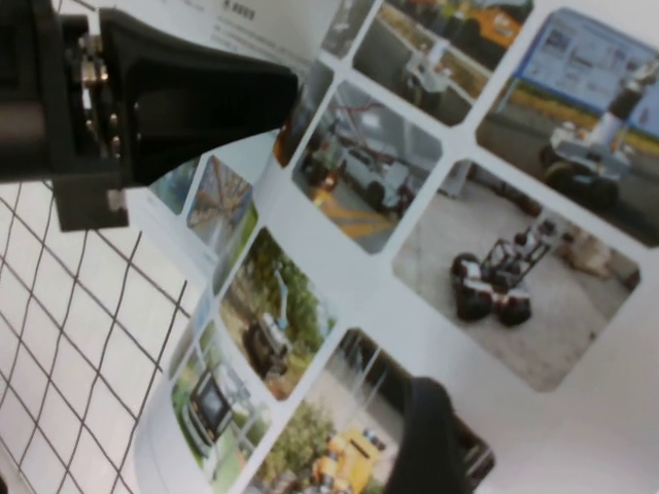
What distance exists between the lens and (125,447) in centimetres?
38.2

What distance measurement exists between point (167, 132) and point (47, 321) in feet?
0.873

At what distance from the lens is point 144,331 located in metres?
0.362

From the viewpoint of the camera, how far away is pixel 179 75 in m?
0.221

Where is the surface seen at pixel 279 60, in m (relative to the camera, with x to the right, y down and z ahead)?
(-0.021, -0.086, 0.270)

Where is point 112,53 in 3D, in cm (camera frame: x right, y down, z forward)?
(-7.3, -7.0, 21.2)

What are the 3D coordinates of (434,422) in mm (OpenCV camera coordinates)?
(16, 25, 97)

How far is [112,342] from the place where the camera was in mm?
384

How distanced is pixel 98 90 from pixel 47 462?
335mm

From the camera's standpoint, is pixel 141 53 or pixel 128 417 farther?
pixel 128 417

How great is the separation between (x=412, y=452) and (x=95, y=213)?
123 mm

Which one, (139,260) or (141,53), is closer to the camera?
(141,53)

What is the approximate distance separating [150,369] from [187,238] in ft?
0.301

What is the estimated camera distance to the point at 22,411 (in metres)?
0.473

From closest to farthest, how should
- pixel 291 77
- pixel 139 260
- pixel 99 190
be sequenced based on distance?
pixel 99 190, pixel 291 77, pixel 139 260

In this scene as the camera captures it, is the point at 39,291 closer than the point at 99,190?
No

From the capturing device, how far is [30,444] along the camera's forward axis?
0.468m

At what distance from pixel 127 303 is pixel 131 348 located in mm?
27

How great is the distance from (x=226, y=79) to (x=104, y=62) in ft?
0.137

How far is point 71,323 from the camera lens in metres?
0.417

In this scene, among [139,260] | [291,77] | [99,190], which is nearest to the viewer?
[99,190]

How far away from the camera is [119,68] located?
0.692ft

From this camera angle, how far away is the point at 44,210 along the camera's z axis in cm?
42.9
